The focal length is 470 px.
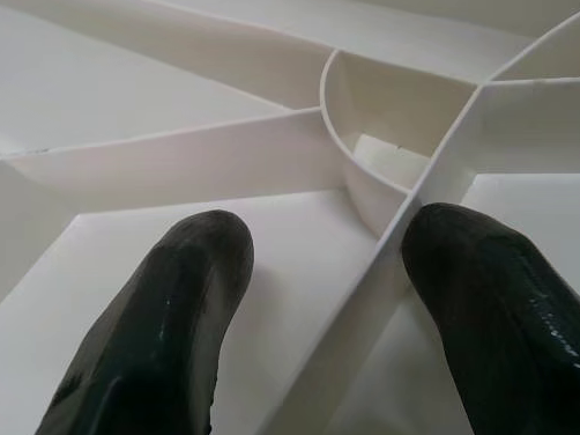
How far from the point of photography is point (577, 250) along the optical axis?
103mm

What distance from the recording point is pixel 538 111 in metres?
0.101

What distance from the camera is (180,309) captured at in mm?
65

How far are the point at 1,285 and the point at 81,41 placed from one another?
0.120 meters

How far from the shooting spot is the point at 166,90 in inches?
7.03

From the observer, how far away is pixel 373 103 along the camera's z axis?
12.6 centimetres

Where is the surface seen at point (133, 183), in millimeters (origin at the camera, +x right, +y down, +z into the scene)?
(-51, -11, 152)

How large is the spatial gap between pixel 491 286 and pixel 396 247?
0.105 ft

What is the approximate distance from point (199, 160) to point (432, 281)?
7.8 cm

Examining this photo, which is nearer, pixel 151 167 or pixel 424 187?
pixel 424 187

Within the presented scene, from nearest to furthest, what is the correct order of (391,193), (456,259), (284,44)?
1. (456,259)
2. (391,193)
3. (284,44)

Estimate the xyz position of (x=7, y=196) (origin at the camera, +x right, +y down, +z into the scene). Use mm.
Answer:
(-93, -7, 154)

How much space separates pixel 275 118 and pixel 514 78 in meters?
0.058

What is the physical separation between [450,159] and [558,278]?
0.046m

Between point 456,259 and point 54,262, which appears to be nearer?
point 456,259

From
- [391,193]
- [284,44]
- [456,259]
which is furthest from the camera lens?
[284,44]

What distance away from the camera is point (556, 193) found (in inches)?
4.30

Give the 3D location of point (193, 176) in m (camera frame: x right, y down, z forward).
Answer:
(-0.029, -0.012, 0.142)

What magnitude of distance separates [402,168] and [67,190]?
0.368ft

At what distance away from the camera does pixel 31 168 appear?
0.155 metres

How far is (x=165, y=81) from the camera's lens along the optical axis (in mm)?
181

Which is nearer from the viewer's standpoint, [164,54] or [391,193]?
[391,193]

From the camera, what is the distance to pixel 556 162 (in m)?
0.109
